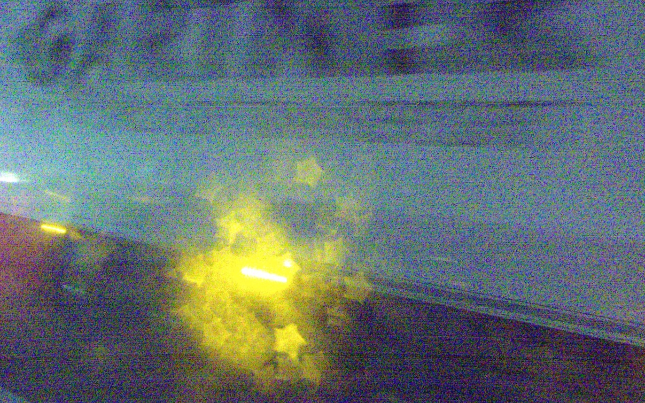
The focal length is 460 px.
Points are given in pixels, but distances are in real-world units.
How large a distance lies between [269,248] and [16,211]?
3391 millimetres

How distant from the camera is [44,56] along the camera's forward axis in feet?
16.4

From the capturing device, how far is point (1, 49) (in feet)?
17.7

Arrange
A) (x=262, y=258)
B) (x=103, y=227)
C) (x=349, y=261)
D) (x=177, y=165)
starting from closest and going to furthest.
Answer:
1. (x=349, y=261)
2. (x=262, y=258)
3. (x=177, y=165)
4. (x=103, y=227)

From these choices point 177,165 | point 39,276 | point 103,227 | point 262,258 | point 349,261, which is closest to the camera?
point 349,261

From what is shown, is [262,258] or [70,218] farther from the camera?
[70,218]

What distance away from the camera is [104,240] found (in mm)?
4435

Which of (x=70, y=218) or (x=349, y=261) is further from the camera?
(x=70, y=218)

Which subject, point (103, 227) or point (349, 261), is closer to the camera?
point (349, 261)

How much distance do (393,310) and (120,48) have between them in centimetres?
380

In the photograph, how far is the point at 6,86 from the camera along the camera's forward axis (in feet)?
17.5

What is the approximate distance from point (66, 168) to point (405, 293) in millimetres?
3730

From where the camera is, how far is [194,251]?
386 centimetres

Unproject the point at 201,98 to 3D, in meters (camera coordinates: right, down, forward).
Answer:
(-1.07, -0.86, 4.01)

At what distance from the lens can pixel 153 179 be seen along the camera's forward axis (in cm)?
417

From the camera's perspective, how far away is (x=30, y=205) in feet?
16.2

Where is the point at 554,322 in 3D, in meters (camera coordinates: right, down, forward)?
(1.30, 0.66, 2.73)

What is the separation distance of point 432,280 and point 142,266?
261 cm

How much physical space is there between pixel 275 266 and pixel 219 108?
4.60 ft

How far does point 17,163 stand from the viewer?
5053mm

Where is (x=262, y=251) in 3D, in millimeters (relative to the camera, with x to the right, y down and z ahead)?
(-473, 375, 3586)

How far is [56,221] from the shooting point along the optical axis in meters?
4.67

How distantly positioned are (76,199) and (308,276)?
9.17 ft
